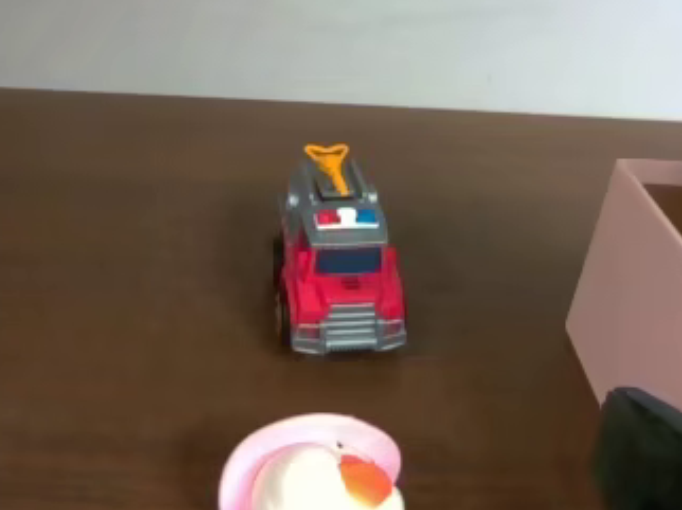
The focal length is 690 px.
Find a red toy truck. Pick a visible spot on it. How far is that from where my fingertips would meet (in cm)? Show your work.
Where the fingertips would meet: at (268, 428), depth ≈ 9.5 cm
Red toy truck: at (337, 278), depth ≈ 33.6 cm
Ahead = object depth − fingertip depth = 33.6 − 9.5 = 24.1 cm
Right of the fingertips ≈ 3.1 cm
Down from the fingertips ≈ 1.1 cm
Total distance = √(ahead² + right² + down²) = √(24.1² + 3.1² + 1.1²) = 24.3 cm
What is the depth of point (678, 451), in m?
0.077
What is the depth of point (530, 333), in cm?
36.4
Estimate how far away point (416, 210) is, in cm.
46.8
